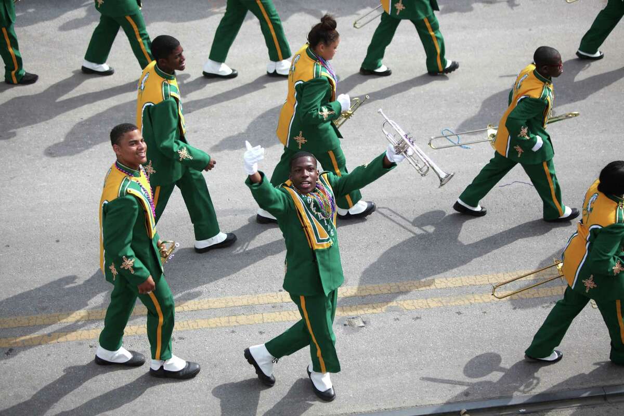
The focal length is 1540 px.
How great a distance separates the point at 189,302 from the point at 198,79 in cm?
727

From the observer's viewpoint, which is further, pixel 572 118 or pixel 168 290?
pixel 572 118

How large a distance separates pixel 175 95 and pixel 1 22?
6.36 meters

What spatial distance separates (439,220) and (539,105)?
6.66ft

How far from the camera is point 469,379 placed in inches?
450

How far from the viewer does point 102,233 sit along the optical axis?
10.3m

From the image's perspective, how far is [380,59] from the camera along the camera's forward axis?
19984 millimetres

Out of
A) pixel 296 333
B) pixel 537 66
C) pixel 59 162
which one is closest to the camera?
pixel 296 333

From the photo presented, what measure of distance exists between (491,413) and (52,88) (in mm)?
10065

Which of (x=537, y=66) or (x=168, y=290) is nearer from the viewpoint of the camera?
(x=168, y=290)

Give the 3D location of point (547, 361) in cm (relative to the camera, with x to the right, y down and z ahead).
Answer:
(180, 117, 1173)

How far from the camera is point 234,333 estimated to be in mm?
12391

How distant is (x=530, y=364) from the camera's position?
38.6 feet

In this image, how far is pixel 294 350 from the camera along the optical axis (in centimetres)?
1109

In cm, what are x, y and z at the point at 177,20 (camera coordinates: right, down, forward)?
(-195, -273, 2233)

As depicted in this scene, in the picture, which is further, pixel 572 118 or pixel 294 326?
pixel 572 118

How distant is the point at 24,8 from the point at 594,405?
45.1 feet

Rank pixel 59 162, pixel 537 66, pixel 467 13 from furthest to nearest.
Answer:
pixel 467 13 > pixel 59 162 > pixel 537 66

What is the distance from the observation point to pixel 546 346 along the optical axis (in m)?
11.4

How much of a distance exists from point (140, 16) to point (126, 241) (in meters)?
8.99

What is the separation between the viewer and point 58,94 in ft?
62.8

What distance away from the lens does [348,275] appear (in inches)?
543

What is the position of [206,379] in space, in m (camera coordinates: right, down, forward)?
(-0.79, 1.28, 11.48)
